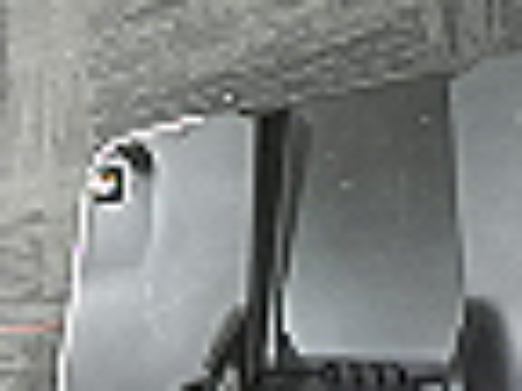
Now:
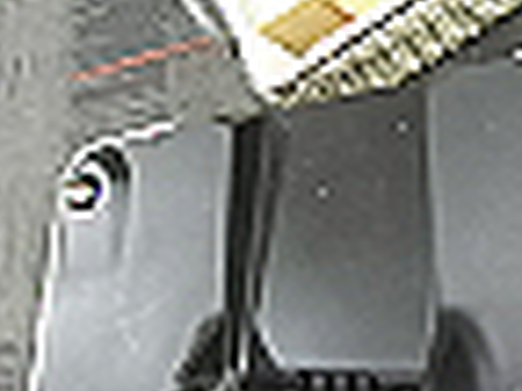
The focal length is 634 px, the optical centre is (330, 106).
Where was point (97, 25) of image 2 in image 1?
out of view
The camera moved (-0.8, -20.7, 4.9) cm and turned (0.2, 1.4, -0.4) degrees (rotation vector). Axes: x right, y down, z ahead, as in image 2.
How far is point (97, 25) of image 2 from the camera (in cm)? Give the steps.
Same point in image 1: out of view, so can't triangulate
Depth ≈ 109.4 cm
